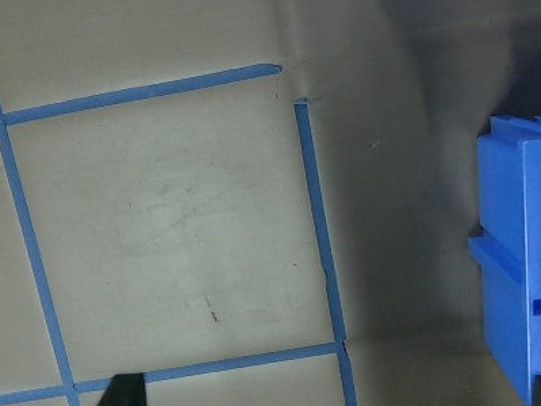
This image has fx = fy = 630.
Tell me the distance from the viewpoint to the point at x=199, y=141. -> 19.4 in
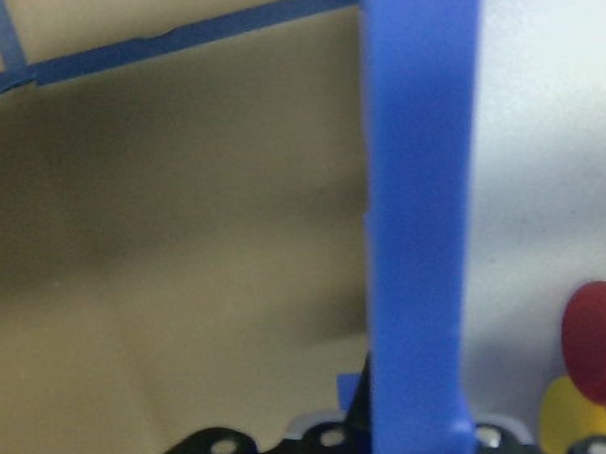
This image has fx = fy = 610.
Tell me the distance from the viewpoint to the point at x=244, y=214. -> 11.5 in
